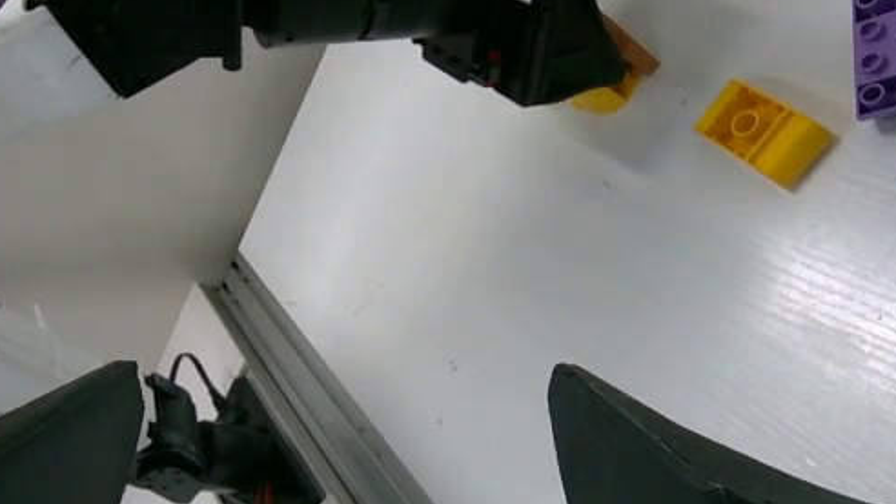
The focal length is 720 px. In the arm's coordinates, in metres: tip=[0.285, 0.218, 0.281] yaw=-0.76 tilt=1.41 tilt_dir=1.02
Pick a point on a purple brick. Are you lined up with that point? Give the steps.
Purple brick: at (895, 13)
Spot straight below the gripper: (845, 499)
Gap right in the picture ≈ 0.079 m
Gap up in the picture ≈ 0.194 m
Picture right, in the arm's axes = (cos(yaw), sin(yaw)) = (cos(-0.76), sin(-0.76)) = (0.725, -0.689)
Picture up, in the arm's axes = (-sin(yaw), cos(yaw)) = (0.689, 0.725)
Move = gap right · picture right + gap up · picture up = 0.079 · (0.725, -0.689) + 0.194 · (0.689, 0.725) = (0.191, 0.086) m
Goal = tip + move = (0.285, 0.218) + (0.191, 0.086) = (0.476, 0.304) m
Distance to move = √(0.191² + 0.086²) = 0.209 m
Lined up (within 0.02 m)? 0.209 ≥ 0.02, so no
